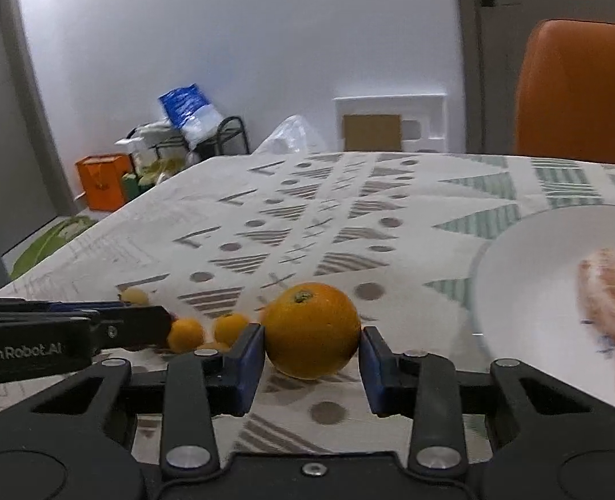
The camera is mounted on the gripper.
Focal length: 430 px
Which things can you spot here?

An orange fruit, smaller round orange-yellow items, a white plate, a patterned tablecloth, a black gripper, an orange-brown chair and a blue and white bag.

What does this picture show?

A black gripper has its two fingers around an orange fruit on a table covered with a patterned cloth.

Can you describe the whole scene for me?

A black robotic gripper reaches over a table with a patterned white cloth, its jaws on either side of an orange fruit. Smaller orange-yellow round items lie to the left, and part of a white plate with something pinkish on it is at the right. Behind the table are a pale wall, the back of an orange-brown chair and a cluster of assorted items, including a blue and white bag.

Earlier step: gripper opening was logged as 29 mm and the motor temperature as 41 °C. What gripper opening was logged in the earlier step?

29 mm

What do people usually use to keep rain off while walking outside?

An umbrella

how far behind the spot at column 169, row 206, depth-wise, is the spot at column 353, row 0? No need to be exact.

3 feet

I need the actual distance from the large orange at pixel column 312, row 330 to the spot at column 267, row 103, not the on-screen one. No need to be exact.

6 feet

